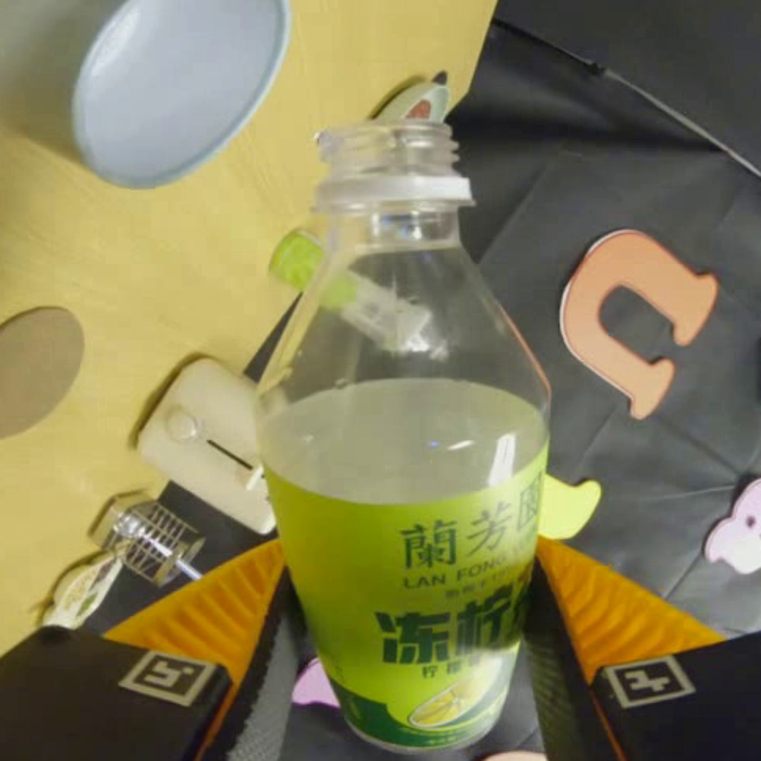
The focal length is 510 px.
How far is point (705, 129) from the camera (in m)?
0.82
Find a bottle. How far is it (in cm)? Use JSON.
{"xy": [403, 411], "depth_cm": 9.1}
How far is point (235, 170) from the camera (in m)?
0.40
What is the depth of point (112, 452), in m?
0.51
